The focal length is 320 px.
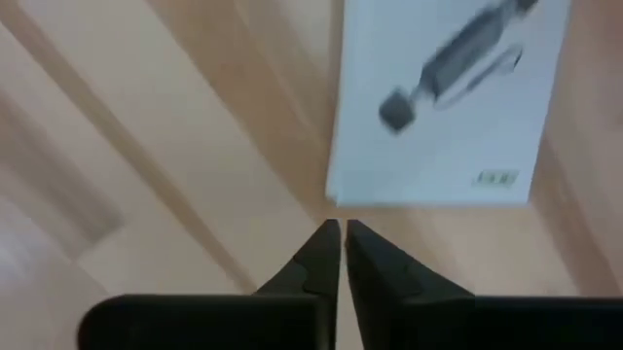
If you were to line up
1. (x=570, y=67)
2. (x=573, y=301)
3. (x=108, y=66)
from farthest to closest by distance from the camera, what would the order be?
(x=570, y=67) → (x=108, y=66) → (x=573, y=301)

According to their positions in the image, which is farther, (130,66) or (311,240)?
(130,66)

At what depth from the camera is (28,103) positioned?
0.109 metres

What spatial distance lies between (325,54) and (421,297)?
0.309ft

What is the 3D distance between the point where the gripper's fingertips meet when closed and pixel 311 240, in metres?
0.025

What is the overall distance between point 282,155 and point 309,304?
0.307 feet

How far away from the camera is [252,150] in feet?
0.404

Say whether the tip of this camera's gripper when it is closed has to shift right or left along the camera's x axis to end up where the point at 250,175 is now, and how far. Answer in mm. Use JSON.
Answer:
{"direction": "left", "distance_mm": 35}

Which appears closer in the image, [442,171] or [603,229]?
[442,171]

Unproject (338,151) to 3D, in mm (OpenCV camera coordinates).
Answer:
(10, -10, 118)

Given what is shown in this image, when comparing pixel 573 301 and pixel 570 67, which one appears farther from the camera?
pixel 570 67

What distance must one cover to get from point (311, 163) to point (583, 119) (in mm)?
124

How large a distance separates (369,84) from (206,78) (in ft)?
0.194

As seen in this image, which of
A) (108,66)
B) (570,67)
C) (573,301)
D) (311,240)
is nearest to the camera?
(573,301)

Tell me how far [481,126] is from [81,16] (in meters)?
0.148

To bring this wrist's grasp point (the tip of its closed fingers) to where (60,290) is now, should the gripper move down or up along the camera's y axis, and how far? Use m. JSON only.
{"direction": "down", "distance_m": 0.026}

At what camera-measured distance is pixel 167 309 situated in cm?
3.5

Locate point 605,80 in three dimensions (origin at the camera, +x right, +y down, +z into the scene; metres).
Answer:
(0.129, -0.043, 0.138)

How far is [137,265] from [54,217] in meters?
0.035

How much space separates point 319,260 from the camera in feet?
0.243

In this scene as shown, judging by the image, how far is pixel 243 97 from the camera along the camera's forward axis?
119 mm

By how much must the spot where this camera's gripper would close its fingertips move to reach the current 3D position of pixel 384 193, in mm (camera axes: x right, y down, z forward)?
(17, -12, 13)

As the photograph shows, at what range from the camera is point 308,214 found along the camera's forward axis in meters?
0.132

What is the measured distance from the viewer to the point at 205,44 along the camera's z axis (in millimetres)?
113

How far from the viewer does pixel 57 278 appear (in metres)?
0.123

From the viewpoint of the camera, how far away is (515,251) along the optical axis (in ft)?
0.490

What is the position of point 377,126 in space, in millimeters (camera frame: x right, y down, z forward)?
(24, -18, 116)
